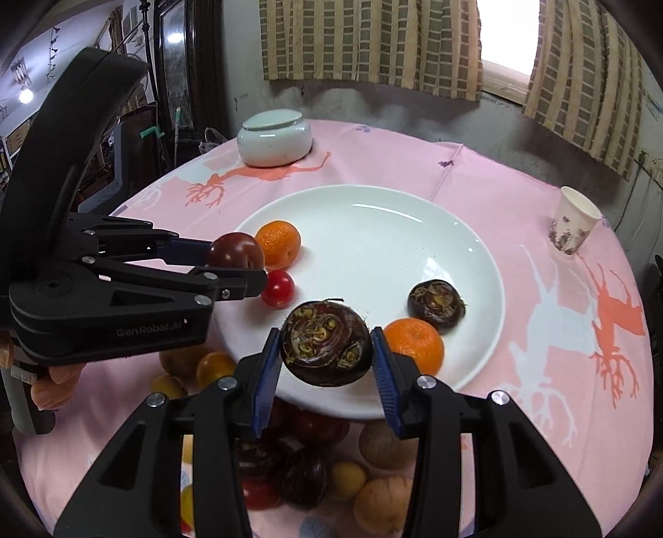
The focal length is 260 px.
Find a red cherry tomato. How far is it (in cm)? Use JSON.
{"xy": [279, 289], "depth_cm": 19.6}
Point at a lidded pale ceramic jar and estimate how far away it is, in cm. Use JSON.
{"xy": [274, 136], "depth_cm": 37.0}
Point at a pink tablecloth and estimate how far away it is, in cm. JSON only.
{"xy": [518, 198], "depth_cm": 32.3}
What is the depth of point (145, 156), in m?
1.32
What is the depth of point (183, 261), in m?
0.15
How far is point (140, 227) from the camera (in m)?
0.13
